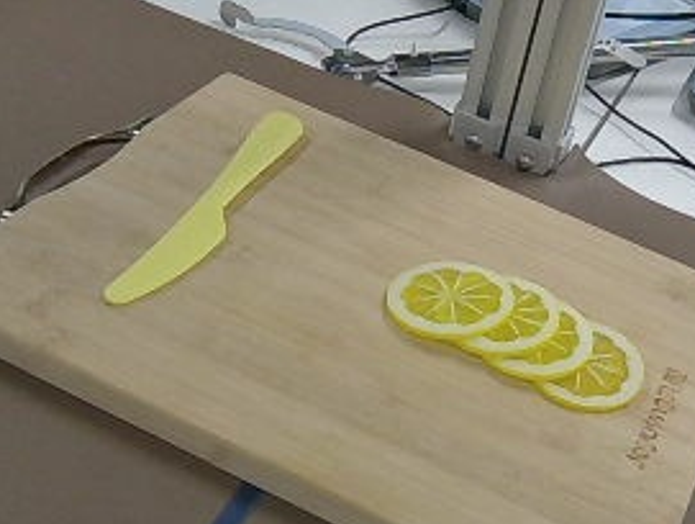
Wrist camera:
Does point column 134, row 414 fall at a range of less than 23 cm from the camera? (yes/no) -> no
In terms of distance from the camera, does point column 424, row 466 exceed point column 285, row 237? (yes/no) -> no
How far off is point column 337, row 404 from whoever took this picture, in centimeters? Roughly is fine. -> 50 cm
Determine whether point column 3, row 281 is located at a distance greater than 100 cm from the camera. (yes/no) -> no
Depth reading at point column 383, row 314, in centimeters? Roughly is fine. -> 55 cm
